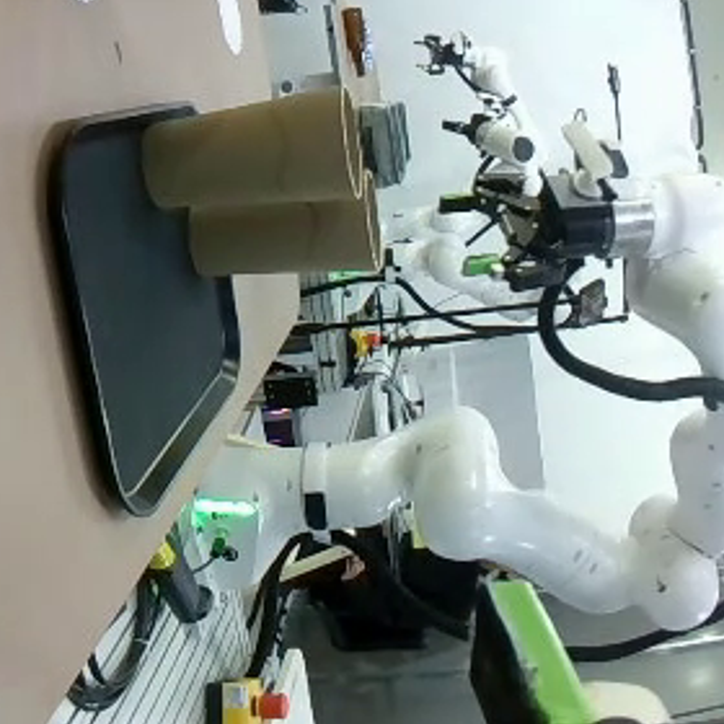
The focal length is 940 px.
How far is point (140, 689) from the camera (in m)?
0.956
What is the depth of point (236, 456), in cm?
117.8
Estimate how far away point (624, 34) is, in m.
3.428
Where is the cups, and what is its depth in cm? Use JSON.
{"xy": [249, 146], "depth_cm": 66.8}
